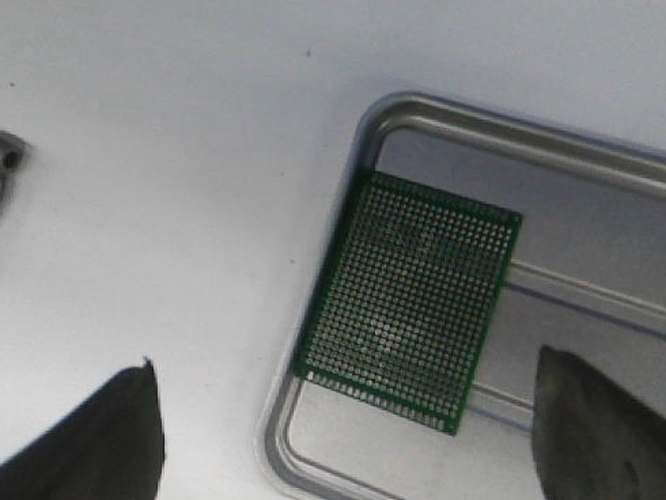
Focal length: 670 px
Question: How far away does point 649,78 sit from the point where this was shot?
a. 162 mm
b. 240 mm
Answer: b

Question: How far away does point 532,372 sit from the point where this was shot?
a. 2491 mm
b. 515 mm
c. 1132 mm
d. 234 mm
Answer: d

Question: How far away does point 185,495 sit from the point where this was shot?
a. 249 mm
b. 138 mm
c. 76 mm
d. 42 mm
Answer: a

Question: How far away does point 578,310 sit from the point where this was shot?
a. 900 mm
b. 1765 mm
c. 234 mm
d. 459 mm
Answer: c

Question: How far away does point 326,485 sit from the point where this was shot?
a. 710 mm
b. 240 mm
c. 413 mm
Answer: b

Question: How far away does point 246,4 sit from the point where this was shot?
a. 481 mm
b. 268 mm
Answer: b

